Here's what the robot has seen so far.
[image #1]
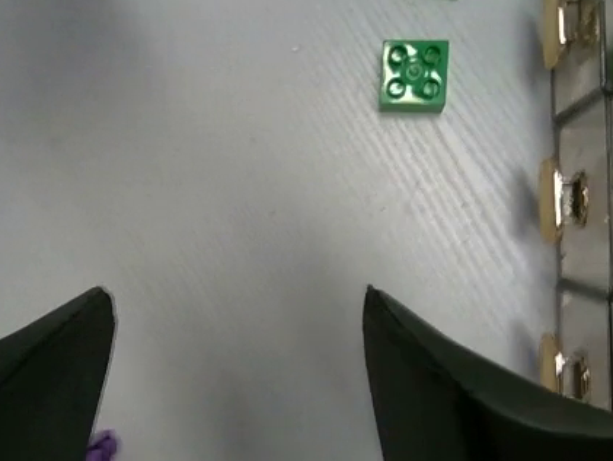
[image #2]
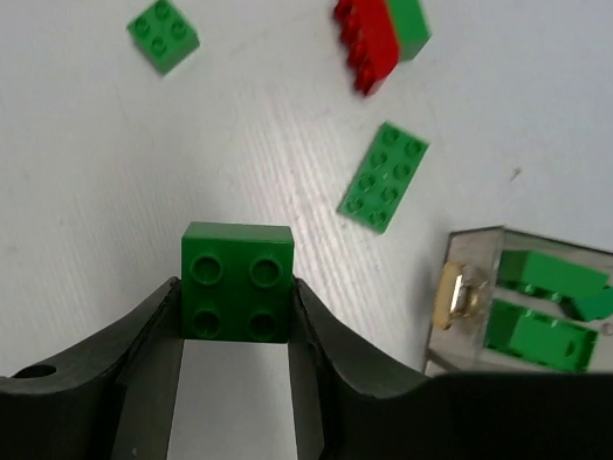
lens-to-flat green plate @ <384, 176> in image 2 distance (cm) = 28
